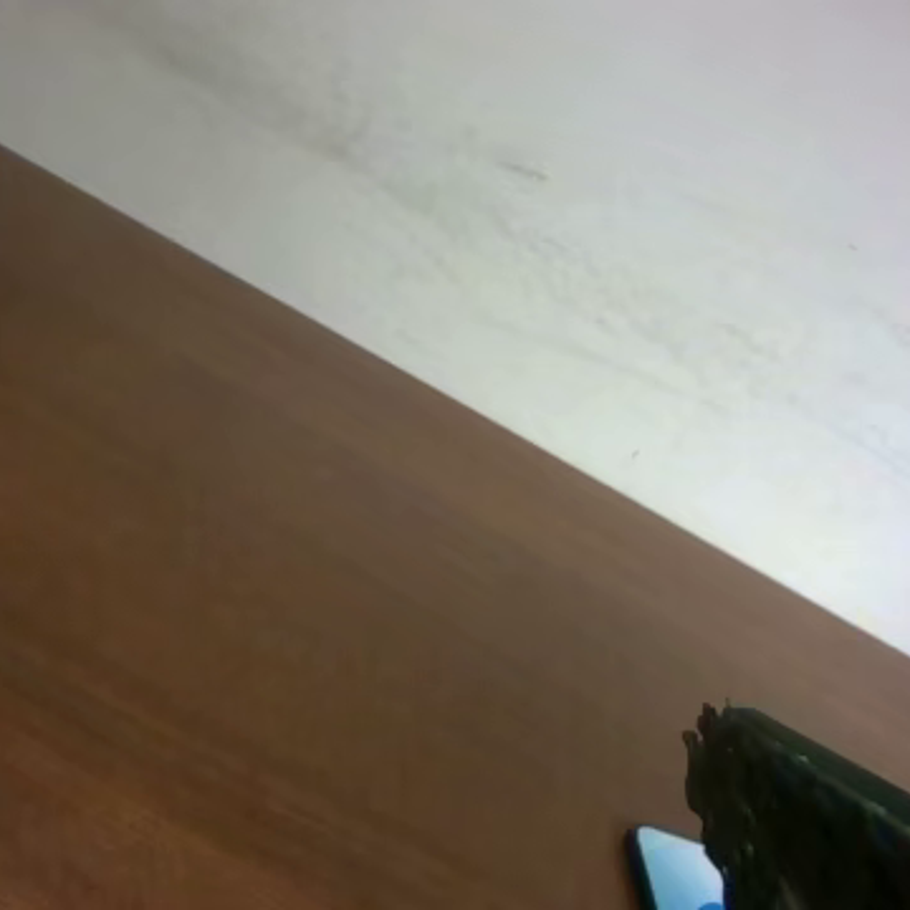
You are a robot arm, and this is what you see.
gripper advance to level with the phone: 16 centimeters
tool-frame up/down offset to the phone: Down by 23 centimeters
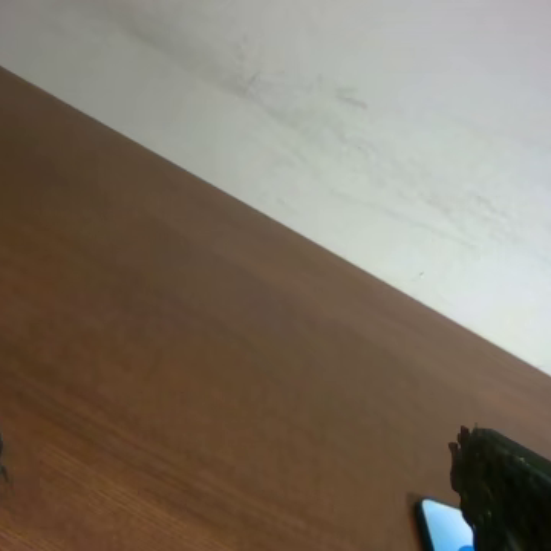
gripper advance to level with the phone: 15 centimeters
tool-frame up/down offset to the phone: Down by 23 centimeters
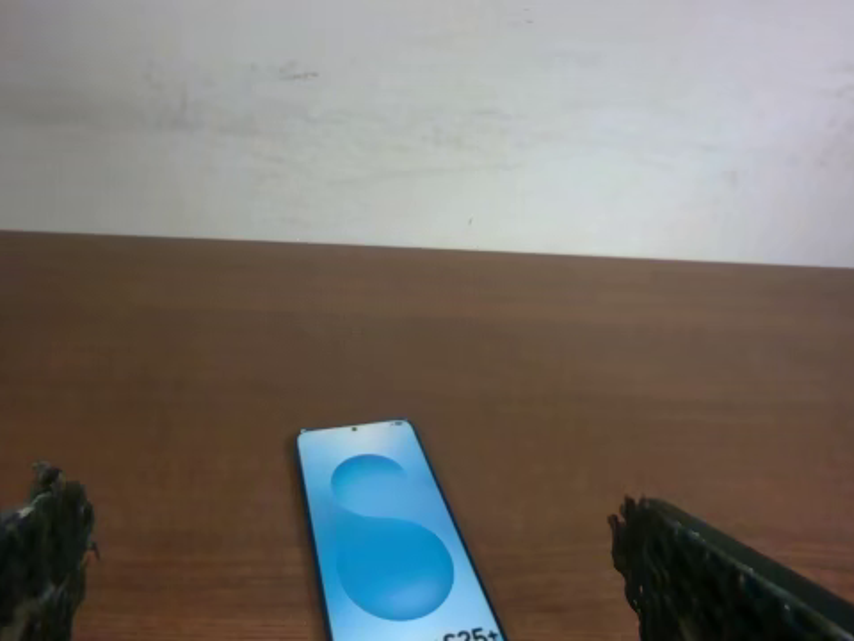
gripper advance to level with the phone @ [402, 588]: 11 centimeters
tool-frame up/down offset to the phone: Down by 16 centimeters
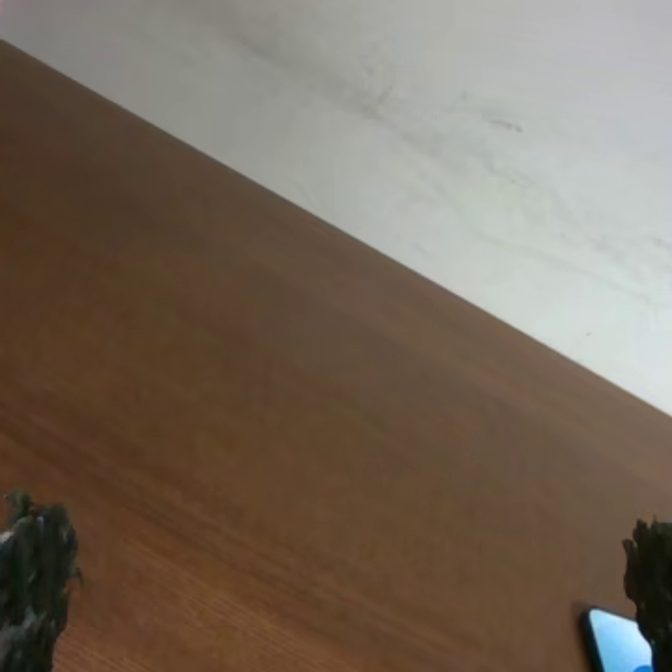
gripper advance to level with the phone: 15 centimeters
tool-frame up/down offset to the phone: Down by 23 centimeters
